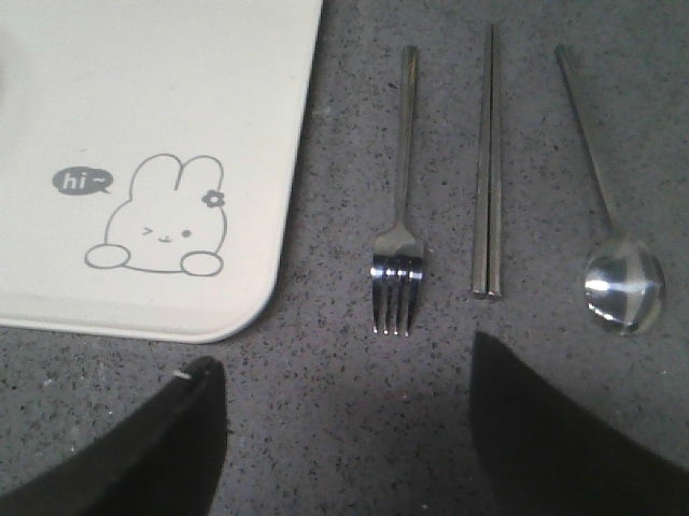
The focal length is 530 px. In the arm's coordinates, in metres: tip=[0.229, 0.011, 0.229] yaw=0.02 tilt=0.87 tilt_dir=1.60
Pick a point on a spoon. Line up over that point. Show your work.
Spoon: at (622, 278)
Going straight down, the gripper lands at: (356, 462)
Offset right in the image ≈ 0.129 m
Offset up in the image ≈ 0.080 m
Image right, in the arm's axes = (cos(yaw), sin(yaw)) = (cos(0.02), sin(0.02)) = (1.000, 0.020)
Image up, in the arm's axes = (-sin(yaw), cos(yaw)) = (-0.020, 1.000)
Move = offset right · image right + offset up · image up = 0.129 · (1.000, 0.020) + 0.080 · (-0.020, 1.000) = (0.127, 0.083) m
Goal = tip + move = (0.229, 0.011) + (0.127, 0.083) = (0.356, 0.094) m
Distance to move = √(0.127² + 0.083²) = 0.152 m
Lined up before the move (within 0.02 m)? 0.152 ≥ 0.02, so no
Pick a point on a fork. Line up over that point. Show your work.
Fork: at (398, 249)
Going straight down, the gripper lands at: (356, 462)
Offset right in the image ≈ 0.023 m
Offset up in the image ≈ 0.096 m
Image right, in the arm's axes = (cos(yaw), sin(yaw)) = (cos(0.02), sin(0.02)) = (1.000, 0.020)
Image up, in the arm's axes = (-sin(yaw), cos(yaw)) = (-0.020, 1.000)
Move = offset right · image right + offset up · image up = 0.023 · (1.000, 0.020) + 0.096 · (-0.020, 1.000) = (0.021, 0.096) m
Goal = tip + move = (0.229, 0.011) + (0.021, 0.096) = (0.250, 0.107) m
Distance to move = √(0.021² + 0.096²) = 0.098 m
Lined up before the move (within 0.02 m)? 0.098 ≥ 0.02, so no
